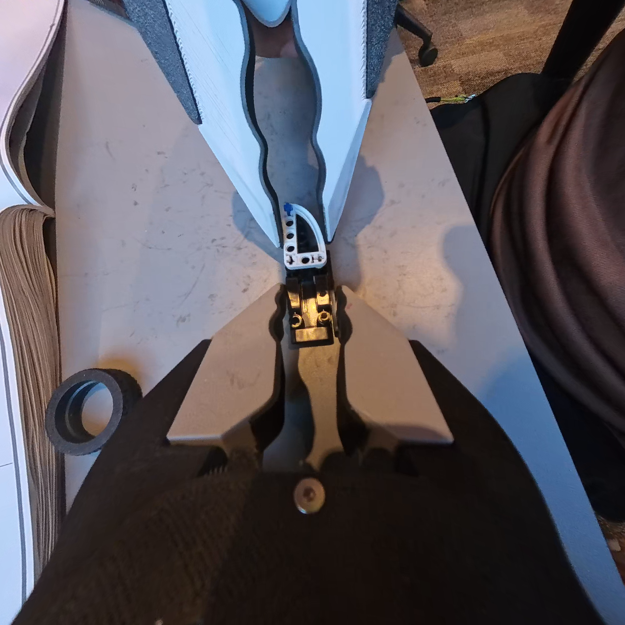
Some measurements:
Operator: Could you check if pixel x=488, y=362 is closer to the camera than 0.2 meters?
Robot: Yes.
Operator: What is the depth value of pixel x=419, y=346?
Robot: 0.091 meters.
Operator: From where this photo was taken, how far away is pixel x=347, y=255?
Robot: 0.160 meters.
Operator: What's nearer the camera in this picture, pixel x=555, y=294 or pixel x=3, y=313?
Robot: Pixel x=3, y=313.
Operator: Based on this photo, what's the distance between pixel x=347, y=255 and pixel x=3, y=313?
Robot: 0.187 meters.
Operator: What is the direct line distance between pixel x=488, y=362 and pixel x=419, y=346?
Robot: 0.076 meters.
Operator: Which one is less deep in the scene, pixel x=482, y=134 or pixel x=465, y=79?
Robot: Pixel x=482, y=134.
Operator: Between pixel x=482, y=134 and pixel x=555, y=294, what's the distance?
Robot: 0.187 meters.
